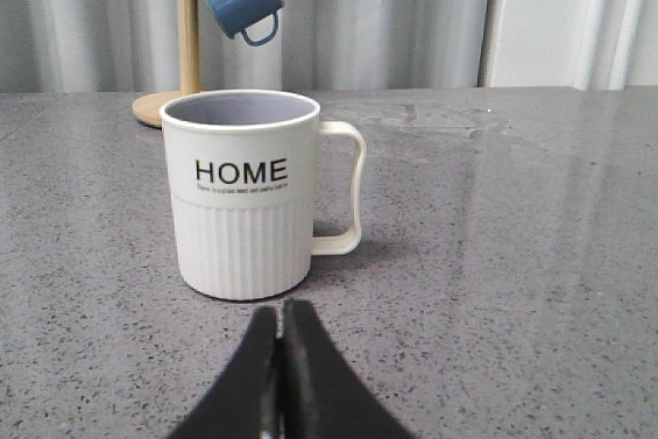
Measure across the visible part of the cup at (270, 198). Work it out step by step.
Real size ≈ 11.6 cm
Edge pixels: (258, 90), (281, 292)
Size in the image = √((281 − 258)² + (292 − 90)²) = 203 px
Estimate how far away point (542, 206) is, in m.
0.417
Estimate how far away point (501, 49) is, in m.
0.762
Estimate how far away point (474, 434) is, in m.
0.220
